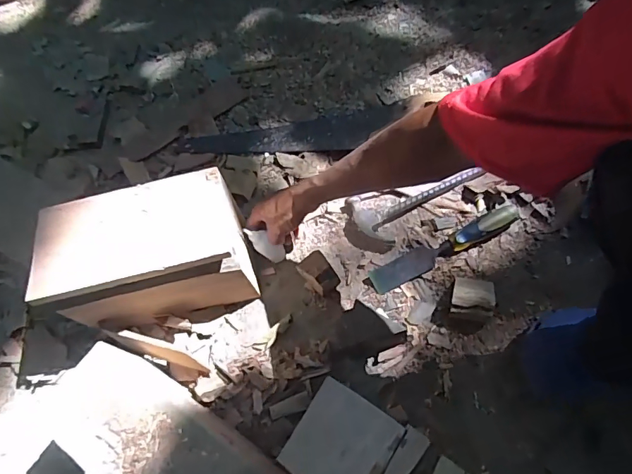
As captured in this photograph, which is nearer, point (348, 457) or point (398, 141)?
point (348, 457)

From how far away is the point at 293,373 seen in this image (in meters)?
0.58

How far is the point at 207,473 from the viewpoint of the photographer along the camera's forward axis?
0.43 metres

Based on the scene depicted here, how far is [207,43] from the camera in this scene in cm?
90.6

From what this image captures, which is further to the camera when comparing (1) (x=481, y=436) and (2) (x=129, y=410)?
(1) (x=481, y=436)

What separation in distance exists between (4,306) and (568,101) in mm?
804

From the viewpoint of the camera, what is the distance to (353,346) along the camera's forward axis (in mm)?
592

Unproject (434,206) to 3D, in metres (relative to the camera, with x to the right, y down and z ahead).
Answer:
(0.189, -0.049, 0.666)

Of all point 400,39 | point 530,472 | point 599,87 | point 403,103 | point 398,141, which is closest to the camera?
point 599,87

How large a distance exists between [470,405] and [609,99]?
0.42 m

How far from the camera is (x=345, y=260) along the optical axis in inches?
25.94

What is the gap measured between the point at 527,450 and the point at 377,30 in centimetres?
77.3

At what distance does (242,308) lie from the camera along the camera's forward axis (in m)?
0.66

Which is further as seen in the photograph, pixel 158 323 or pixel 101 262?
pixel 158 323

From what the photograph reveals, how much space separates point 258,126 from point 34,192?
391 millimetres

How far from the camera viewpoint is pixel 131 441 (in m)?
0.45

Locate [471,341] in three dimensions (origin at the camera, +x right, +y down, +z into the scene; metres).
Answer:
(0.216, 0.145, 0.580)

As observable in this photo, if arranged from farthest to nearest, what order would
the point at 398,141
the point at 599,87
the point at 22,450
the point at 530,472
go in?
1. the point at 22,450
2. the point at 530,472
3. the point at 398,141
4. the point at 599,87

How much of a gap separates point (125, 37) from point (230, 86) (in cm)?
29.3

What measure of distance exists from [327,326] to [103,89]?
2.192 ft

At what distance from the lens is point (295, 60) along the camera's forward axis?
85.5 cm

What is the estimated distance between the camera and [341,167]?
1.667 ft

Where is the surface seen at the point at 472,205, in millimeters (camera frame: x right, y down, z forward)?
(244, -49, 650)
